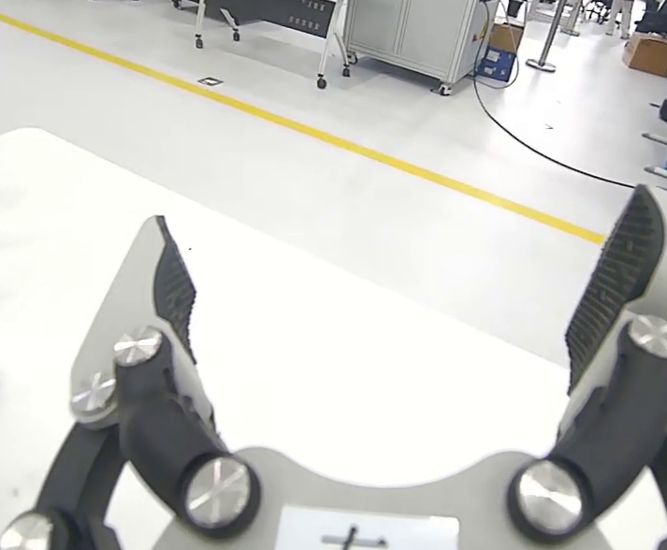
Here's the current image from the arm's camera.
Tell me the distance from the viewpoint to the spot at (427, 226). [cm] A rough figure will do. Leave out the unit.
185
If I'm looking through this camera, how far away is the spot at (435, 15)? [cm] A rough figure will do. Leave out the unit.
278
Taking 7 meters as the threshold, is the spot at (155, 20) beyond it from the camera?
no
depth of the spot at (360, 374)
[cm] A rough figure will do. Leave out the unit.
48
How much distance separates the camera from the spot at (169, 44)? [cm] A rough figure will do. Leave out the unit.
309
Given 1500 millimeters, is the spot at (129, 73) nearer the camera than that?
no
